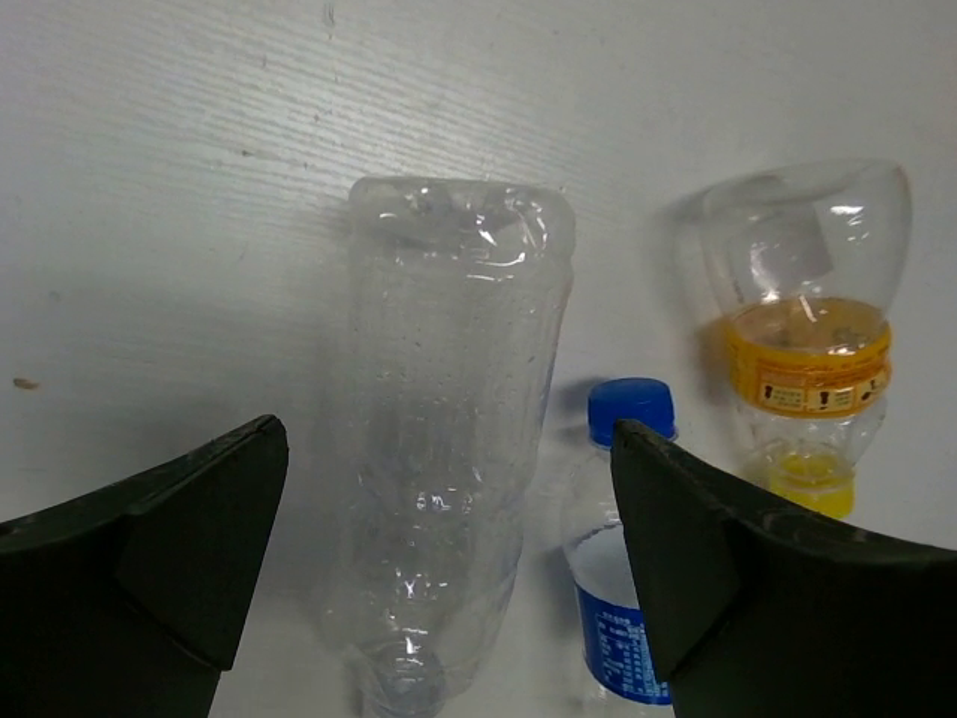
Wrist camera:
Operator: If the gripper needs to reach the bottle seen at column 805, row 240, does it go left or right from the camera's viewpoint?
Robot: right
Operator: If the image is covered over from the top downward, is the bottle seen at column 805, row 240 hidden before the blue cap seen at column 643, row 400?
Robot: yes
Operator: Pushing the blue cap seen at column 643, row 400 over toward the bottle seen at column 805, row 240: left or right, camera view?
Robot: right
